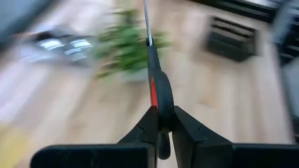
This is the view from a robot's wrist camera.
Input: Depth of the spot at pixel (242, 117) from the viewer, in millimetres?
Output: That's 364 millimetres.
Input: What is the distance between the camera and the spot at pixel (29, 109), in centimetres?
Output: It's 31.1 centimetres away.
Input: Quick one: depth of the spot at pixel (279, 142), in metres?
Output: Roughly 0.342 metres from the viewpoint.
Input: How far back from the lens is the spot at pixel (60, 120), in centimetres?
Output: Looks like 30.8 centimetres.
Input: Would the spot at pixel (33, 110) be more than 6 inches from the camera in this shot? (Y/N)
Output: Y.
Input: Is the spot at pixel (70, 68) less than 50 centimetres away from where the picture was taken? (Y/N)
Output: Y.
